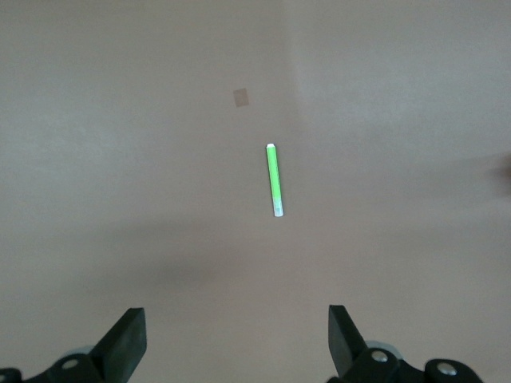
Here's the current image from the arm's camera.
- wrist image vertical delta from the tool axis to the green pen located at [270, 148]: Up by 11.2 cm.
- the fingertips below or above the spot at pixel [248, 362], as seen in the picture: Above.
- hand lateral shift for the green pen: Right by 3.2 cm.
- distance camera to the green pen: 55.7 cm.
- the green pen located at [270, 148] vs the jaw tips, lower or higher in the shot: Higher.
